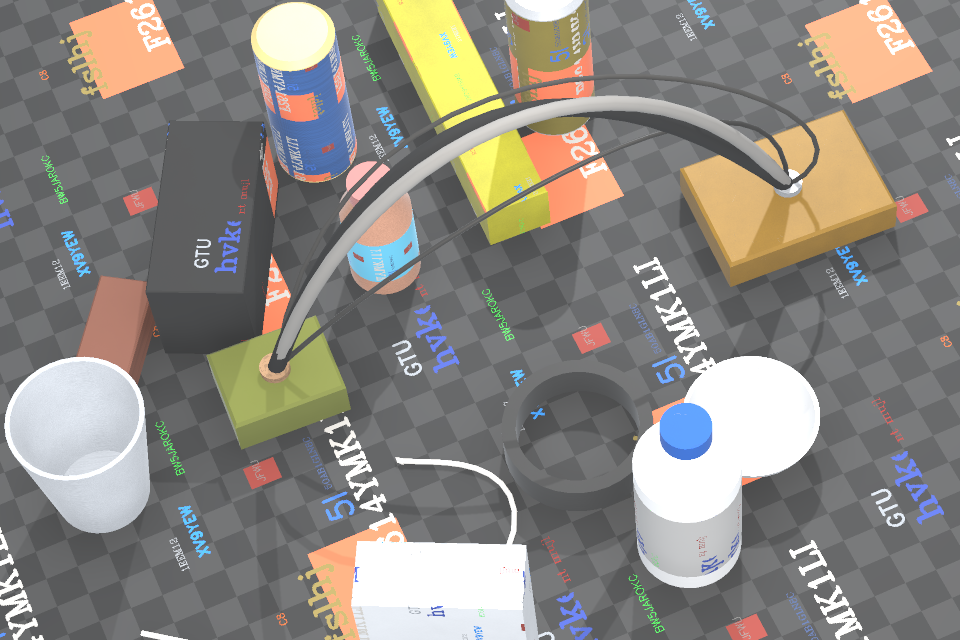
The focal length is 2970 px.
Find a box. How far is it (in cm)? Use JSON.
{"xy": [212, 235], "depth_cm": 184.9}
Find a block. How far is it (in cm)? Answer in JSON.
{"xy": [119, 325], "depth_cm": 187.8}
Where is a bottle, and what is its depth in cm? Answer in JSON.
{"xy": [382, 238], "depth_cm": 185.2}
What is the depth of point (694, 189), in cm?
189.8
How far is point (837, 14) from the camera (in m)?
1.995
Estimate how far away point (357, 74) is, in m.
1.999
